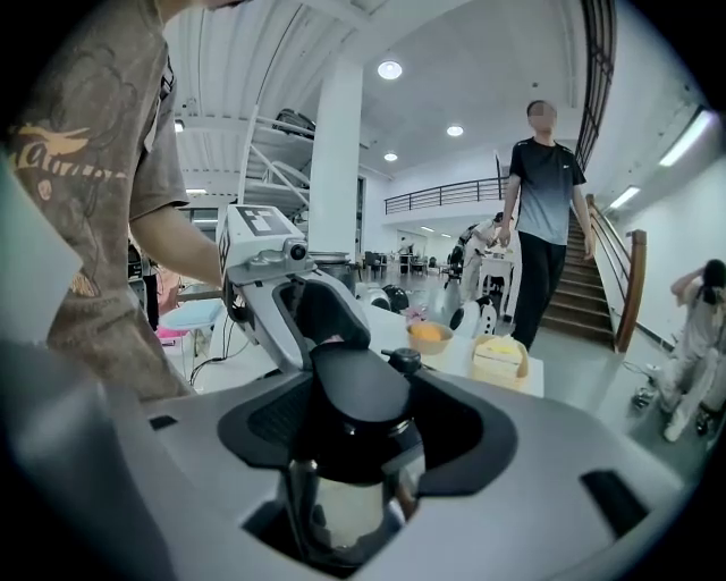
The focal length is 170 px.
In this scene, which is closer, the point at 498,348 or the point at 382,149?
the point at 498,348

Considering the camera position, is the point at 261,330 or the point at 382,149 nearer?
the point at 261,330

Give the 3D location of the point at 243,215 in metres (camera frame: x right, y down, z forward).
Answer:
(-0.130, -0.078, 0.155)

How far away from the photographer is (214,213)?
4.36 meters

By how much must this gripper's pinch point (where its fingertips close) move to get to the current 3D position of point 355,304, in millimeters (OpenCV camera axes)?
(-1, -35, 71)

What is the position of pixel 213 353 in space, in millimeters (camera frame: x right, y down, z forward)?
(-345, 153, 306)

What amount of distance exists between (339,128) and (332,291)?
1285 millimetres

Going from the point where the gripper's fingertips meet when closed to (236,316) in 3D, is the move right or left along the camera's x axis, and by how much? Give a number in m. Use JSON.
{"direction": "left", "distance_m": 0.126}

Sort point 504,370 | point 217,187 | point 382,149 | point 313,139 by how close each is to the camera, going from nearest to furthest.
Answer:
1. point 504,370
2. point 313,139
3. point 217,187
4. point 382,149

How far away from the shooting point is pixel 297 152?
1179 mm

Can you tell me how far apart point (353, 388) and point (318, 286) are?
0.12m

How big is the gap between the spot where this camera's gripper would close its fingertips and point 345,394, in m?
0.03

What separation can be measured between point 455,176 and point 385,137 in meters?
2.91

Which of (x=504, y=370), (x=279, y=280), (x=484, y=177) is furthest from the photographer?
(x=484, y=177)

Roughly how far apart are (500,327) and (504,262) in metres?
0.85

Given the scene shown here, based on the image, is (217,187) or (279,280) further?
(217,187)

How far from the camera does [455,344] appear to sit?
0.41 meters

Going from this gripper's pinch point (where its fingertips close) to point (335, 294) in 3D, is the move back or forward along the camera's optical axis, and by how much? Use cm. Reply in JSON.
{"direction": "forward", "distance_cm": 7.2}

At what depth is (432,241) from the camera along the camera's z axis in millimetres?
6965

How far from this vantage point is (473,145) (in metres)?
4.33

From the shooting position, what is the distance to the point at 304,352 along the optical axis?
0.358ft

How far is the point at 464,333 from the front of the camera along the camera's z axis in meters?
1.00

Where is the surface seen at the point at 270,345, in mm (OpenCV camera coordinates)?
(-66, 42, 110)

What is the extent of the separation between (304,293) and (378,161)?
8.17 metres

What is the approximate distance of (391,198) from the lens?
23.623 feet

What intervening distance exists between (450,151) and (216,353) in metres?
7.95

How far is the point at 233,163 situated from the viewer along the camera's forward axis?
2.66m
